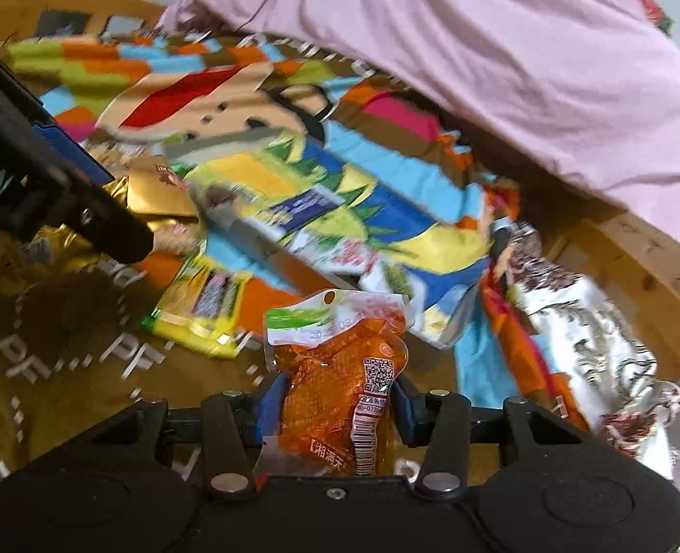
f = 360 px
Prompt: depth of the spot at (330, 153) relative to the floral cushion @ (587, 339), how much more
Answer in mm.
Response: Approx. 197 millimeters.

Prompt: Out of the yellow-green seaweed packet @ (199, 303) and the spot at (498, 250), which one is the farther away?
Response: The spot at (498, 250).

Prompt: The pink quilt @ (500, 56) and the orange snack pouch @ (336, 392): which is further from the camera?
Response: The pink quilt.

Prompt: So how far away from us is the spot at (562, 386) in this picture (mm)?
Response: Approx. 236 millimeters.

Prompt: Figure out whether the spot at (312, 199) or the spot at (242, 378) is nearer the camera.
Response: The spot at (242, 378).

Prompt: Looking at this photo, what's the depth of the spot at (599, 149) (mm)?
Response: Approx. 535 millimeters.

Prompt: Range to the spot at (491, 123) (mm)?
Response: Approx. 613 millimeters.

